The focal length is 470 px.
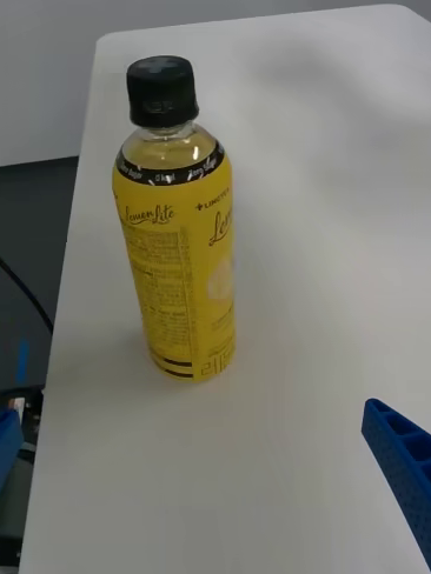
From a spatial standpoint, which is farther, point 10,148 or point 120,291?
point 10,148

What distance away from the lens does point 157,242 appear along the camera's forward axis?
0.766ft

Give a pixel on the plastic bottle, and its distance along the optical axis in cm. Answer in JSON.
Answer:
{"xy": [177, 227], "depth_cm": 22.6}

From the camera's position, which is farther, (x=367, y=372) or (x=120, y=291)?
(x=120, y=291)

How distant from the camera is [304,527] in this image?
0.837 feet

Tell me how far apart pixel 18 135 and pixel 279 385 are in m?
1.795

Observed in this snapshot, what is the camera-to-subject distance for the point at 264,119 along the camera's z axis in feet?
1.962

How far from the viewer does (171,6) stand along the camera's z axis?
156.0cm

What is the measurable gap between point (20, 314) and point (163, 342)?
3.817 ft

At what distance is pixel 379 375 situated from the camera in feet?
1.066

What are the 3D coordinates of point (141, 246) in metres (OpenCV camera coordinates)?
(-0.038, -0.021, 0.240)

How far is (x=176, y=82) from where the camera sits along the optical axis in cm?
19.5

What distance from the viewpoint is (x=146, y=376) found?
0.325 meters

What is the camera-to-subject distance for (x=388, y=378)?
32.3 centimetres

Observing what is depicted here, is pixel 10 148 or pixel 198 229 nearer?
pixel 198 229

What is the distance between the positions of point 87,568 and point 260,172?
0.402 m

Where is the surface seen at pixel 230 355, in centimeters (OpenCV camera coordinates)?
(1.0, 4.8, 32.6)

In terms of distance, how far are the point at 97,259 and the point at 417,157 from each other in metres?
0.368
